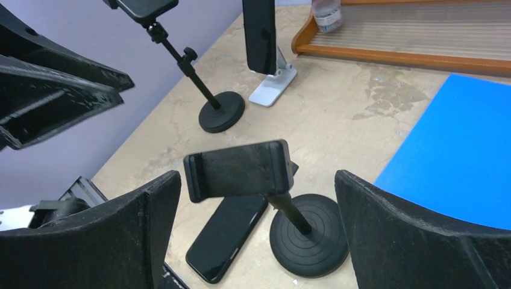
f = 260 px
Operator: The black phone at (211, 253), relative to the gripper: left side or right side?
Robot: Left.
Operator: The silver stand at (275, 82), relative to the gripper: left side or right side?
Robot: Right.
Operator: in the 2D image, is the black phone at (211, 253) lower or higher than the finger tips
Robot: Lower.
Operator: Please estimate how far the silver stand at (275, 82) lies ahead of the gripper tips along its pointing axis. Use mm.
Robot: 380 millimeters.
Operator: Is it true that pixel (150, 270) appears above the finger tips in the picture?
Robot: No.
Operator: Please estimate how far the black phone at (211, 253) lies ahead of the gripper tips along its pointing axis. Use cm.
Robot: 4.1 centimeters.
